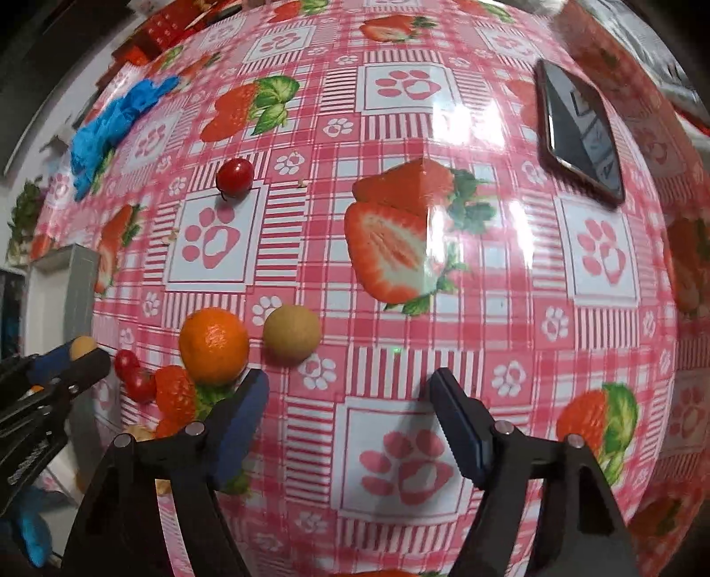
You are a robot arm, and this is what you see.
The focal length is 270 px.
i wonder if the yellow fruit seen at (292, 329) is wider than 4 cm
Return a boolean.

false

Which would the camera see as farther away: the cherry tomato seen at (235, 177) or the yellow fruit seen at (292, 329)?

the cherry tomato

